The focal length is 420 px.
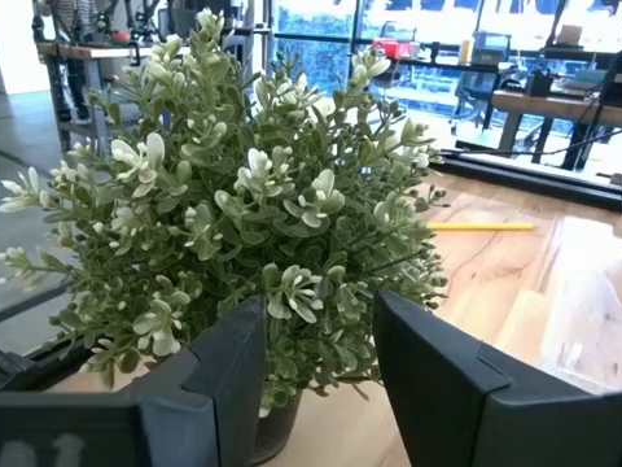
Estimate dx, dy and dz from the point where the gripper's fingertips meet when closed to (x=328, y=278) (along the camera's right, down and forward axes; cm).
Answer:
(0.4, -0.6, 2.7)

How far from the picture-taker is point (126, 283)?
152 millimetres

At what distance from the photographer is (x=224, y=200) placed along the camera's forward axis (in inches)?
5.37

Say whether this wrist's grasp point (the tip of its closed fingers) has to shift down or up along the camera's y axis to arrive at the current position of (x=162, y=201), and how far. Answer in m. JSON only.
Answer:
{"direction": "up", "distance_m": 0.031}

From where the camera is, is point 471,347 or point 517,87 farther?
point 517,87

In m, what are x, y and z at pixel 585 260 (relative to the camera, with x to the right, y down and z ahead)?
(0.315, 0.031, 0.506)

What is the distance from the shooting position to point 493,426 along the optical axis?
5.8 cm

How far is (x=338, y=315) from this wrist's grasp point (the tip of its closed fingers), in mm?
39

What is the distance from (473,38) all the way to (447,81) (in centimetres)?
39.1

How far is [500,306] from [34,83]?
16.366 feet

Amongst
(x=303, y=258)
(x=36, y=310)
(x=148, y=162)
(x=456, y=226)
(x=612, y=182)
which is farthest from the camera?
(x=36, y=310)

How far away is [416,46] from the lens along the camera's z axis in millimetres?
3997

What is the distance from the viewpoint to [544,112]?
5.853ft

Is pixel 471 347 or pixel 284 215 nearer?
pixel 471 347

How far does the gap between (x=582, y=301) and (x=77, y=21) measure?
130.21 inches

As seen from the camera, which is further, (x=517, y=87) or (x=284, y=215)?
(x=517, y=87)

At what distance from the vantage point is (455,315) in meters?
0.386

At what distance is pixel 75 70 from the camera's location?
2837 millimetres

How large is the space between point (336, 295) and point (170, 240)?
64mm

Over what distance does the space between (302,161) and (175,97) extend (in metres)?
0.065

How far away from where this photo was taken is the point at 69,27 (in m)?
2.721

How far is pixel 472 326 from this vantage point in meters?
0.374

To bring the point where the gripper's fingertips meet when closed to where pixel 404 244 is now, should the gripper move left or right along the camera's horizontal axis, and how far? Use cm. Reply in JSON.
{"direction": "right", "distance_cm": 2.9}

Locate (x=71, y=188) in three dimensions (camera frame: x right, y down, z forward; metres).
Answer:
(-0.100, -0.019, 0.168)

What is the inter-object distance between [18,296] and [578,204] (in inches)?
72.78

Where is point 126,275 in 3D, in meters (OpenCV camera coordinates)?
(-0.070, 0.016, 0.154)

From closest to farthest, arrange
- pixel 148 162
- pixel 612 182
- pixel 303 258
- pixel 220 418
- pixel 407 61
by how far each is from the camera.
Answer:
pixel 220 418, pixel 148 162, pixel 303 258, pixel 612 182, pixel 407 61
